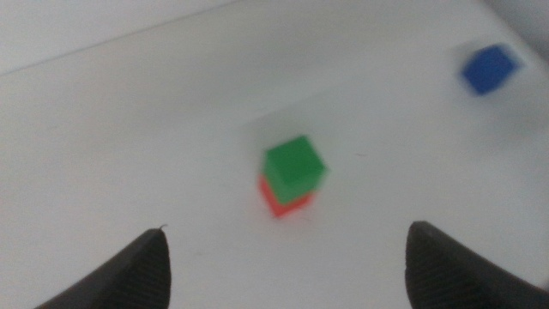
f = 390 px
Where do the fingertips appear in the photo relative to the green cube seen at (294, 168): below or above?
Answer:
below
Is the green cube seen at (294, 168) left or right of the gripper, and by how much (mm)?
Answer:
17 right
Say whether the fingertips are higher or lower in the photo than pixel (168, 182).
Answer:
lower
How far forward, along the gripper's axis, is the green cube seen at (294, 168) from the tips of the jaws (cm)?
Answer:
27.1
